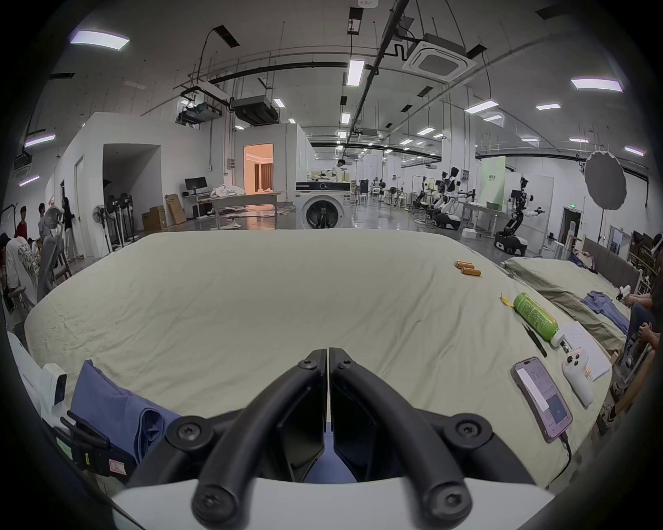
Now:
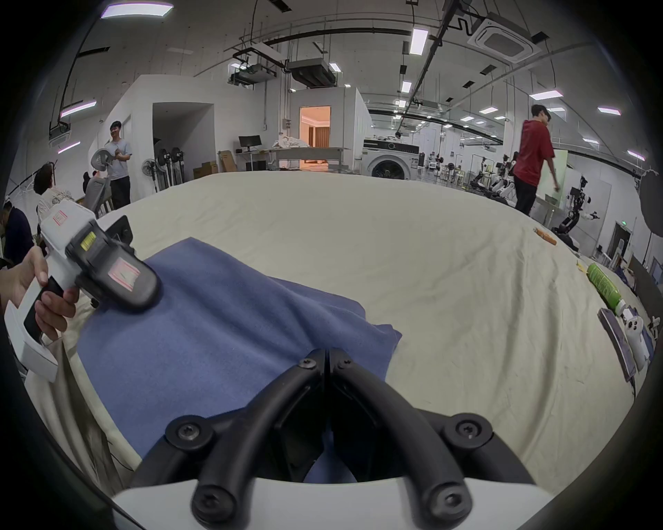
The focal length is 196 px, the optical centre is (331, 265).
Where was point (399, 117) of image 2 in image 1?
[341, 147]
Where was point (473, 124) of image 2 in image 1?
[413, 146]
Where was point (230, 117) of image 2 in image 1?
[177, 158]
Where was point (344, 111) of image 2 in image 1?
[286, 147]
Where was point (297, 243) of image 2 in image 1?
[183, 349]
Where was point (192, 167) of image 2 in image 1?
[141, 212]
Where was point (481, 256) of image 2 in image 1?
[343, 344]
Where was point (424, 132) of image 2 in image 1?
[366, 159]
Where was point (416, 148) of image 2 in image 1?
[348, 184]
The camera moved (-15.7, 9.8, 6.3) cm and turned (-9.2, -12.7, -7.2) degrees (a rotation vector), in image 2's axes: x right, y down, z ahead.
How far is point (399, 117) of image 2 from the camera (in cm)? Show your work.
In image 1: (341, 147)
Lens distortion: too large to triangulate
Depth by eye ≈ 610.5 cm
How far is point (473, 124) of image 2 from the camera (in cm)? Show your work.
In image 1: (413, 146)
Lens distortion: too large to triangulate
Depth by eye ≈ 496.5 cm
